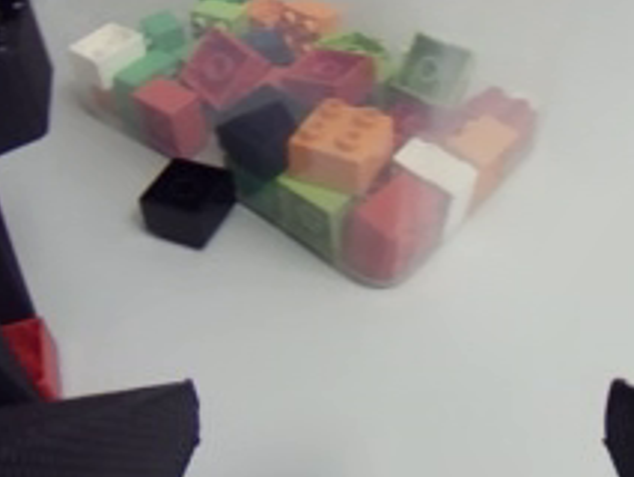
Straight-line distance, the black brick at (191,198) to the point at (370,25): 13.5 cm.
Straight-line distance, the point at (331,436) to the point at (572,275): 12.8 cm.
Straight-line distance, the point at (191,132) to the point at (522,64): 15.1 cm.
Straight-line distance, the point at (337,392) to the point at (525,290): 9.2 cm.
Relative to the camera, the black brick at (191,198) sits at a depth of 29.3 cm.
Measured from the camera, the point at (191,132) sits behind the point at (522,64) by 6.0 cm.
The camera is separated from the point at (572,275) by 28.0 cm.
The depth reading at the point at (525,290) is 27.5 cm.
